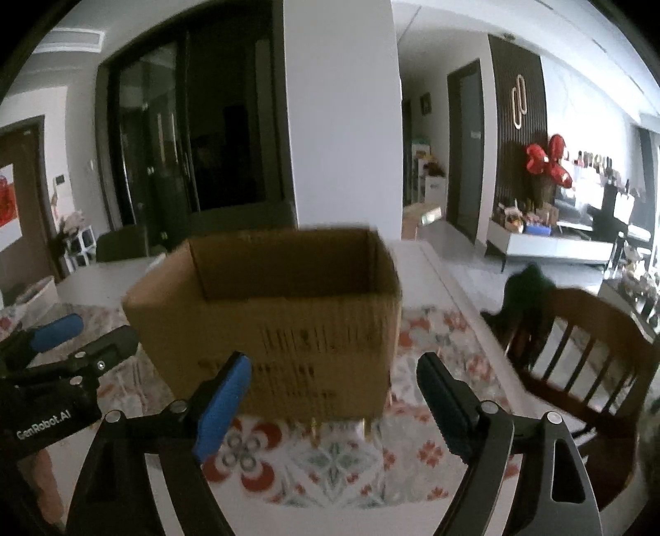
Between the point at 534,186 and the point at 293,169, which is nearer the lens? the point at 293,169
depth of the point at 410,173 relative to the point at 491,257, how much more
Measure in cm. 137 centimeters
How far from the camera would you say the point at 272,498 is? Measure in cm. 16 centimeters
